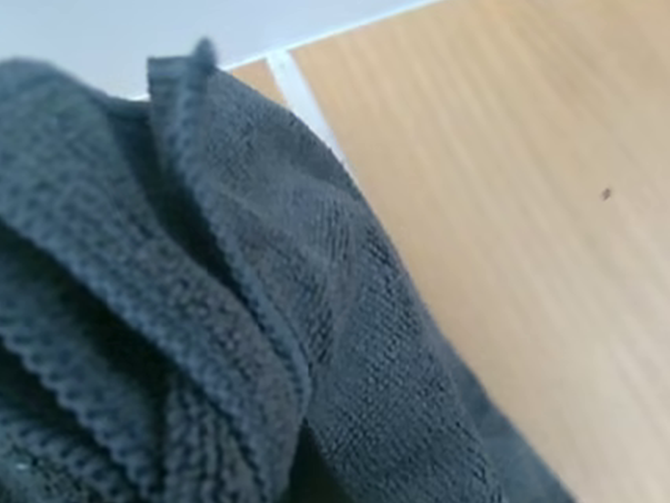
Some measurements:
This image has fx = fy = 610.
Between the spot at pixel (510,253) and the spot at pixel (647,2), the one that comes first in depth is the spot at pixel (510,253).
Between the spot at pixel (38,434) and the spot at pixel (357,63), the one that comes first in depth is the spot at pixel (38,434).
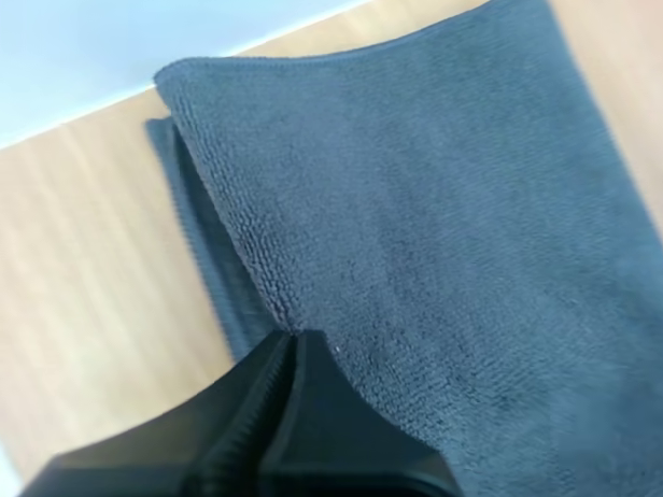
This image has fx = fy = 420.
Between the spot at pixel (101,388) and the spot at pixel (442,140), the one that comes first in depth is the spot at pixel (101,388).
